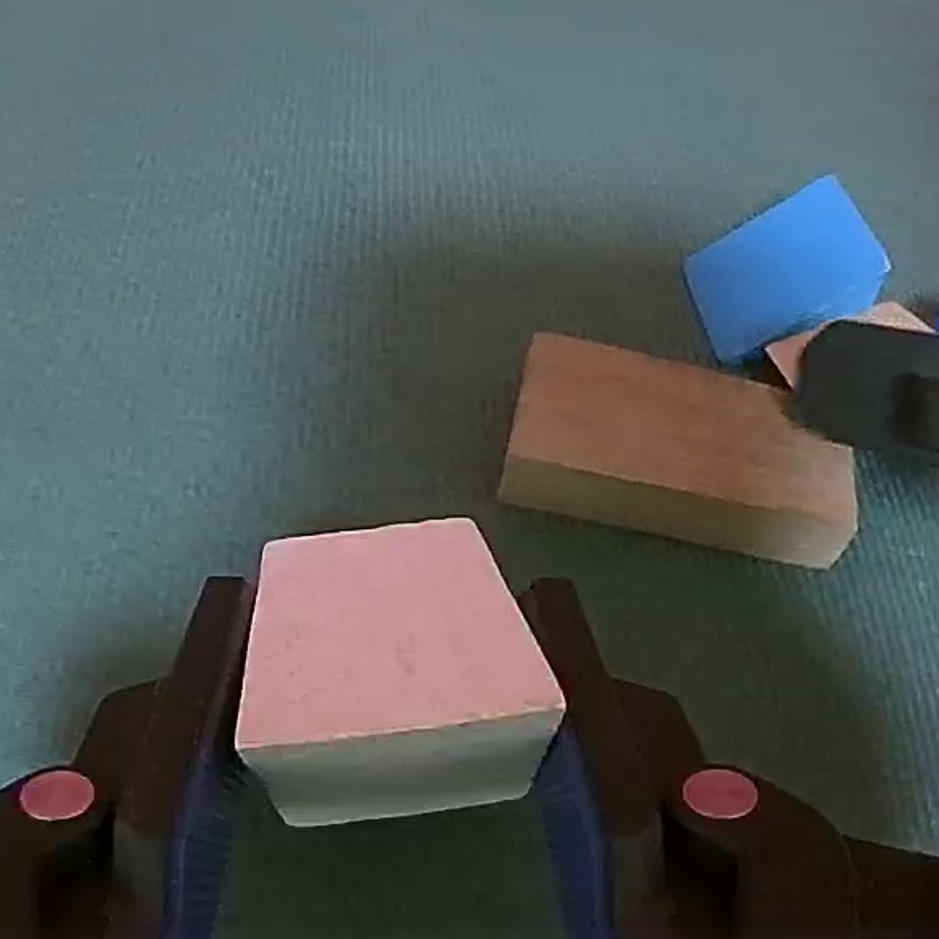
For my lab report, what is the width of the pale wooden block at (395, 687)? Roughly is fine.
Around 3 centimetres.
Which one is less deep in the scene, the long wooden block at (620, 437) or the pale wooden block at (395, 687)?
The pale wooden block.
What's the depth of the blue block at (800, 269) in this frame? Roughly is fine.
Around 18 centimetres.
